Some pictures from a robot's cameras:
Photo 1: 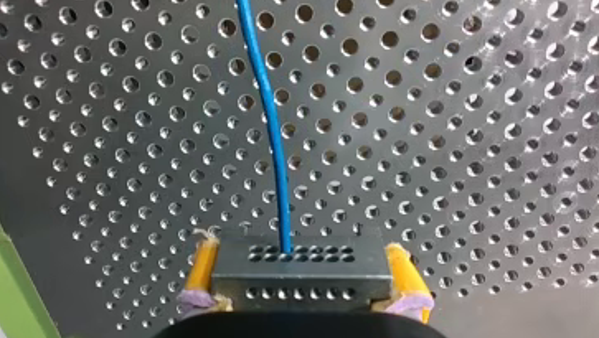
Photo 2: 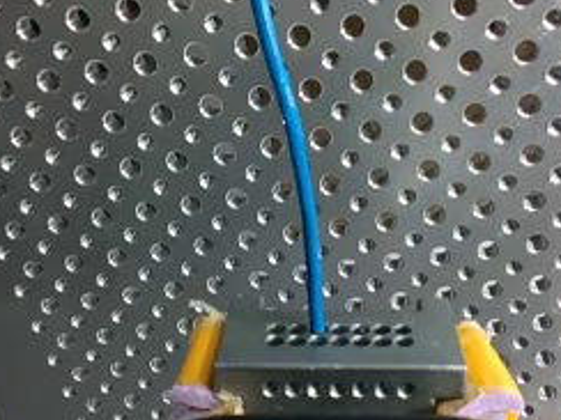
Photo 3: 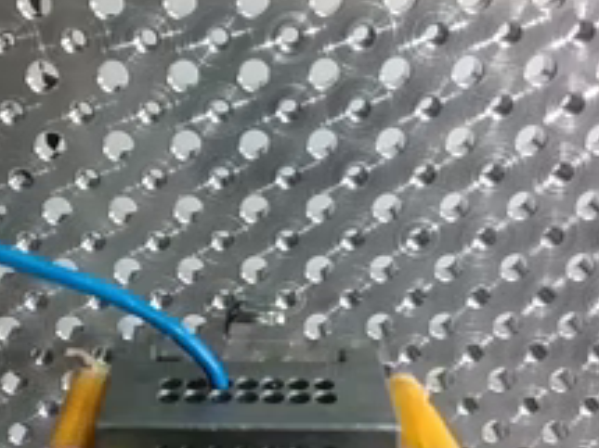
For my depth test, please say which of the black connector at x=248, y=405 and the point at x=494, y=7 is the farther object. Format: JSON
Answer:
{"answer": "point at x=494, y=7"}
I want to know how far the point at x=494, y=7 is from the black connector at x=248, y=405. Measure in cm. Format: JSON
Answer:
{"answer_cm": 15.7}
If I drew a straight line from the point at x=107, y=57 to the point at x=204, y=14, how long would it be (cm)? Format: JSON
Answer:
{"answer_cm": 3.0}
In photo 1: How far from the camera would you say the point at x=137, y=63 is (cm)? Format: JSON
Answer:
{"answer_cm": 26.9}
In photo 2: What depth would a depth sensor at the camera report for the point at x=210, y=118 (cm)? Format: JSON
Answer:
{"answer_cm": 27.7}
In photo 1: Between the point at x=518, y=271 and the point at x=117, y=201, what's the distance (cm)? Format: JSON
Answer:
{"answer_cm": 25.6}
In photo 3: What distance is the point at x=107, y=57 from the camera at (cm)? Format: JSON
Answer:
{"answer_cm": 23.6}
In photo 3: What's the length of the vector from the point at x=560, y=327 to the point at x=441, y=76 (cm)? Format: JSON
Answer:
{"answer_cm": 9.1}
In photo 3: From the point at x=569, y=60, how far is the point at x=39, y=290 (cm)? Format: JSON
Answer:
{"answer_cm": 17.1}
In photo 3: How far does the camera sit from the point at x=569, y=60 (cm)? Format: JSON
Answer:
{"answer_cm": 24.4}
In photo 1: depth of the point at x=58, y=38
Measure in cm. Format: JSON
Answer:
{"answer_cm": 26.8}
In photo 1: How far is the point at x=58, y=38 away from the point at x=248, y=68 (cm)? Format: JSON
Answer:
{"answer_cm": 10.3}
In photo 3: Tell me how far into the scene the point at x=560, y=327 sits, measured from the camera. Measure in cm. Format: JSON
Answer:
{"answer_cm": 27.3}
